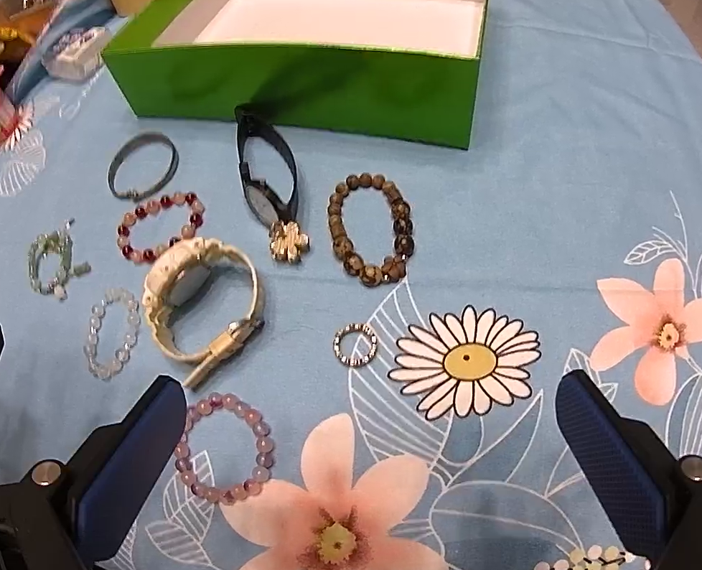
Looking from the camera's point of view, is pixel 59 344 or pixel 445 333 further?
pixel 59 344

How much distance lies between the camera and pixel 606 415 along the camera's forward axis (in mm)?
83

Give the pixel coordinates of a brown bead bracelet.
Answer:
(372, 229)

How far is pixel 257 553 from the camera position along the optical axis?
0.609 ft

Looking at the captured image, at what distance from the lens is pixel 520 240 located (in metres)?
0.242

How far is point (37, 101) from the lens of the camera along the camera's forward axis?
37.2cm

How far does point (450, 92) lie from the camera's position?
23.3cm

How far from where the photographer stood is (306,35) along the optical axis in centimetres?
34.6

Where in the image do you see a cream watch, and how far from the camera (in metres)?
(197, 296), 0.249 metres

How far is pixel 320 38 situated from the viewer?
341 millimetres

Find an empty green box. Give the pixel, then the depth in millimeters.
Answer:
[309, 84], 255 millimeters

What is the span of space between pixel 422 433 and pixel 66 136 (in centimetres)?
39.0

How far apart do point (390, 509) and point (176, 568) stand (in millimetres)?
118

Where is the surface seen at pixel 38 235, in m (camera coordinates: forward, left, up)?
(0.288, 0.251, 0.033)

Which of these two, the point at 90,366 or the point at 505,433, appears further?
the point at 90,366

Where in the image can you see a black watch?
[265,179]

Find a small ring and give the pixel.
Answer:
[354, 346]

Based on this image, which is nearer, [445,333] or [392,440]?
[392,440]

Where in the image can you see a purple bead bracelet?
(227, 457)

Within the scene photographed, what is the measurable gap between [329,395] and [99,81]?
393 mm

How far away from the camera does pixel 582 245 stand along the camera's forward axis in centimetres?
23.6

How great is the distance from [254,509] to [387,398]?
88 mm

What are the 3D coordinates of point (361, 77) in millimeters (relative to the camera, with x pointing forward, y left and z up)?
(240, -5, 122)
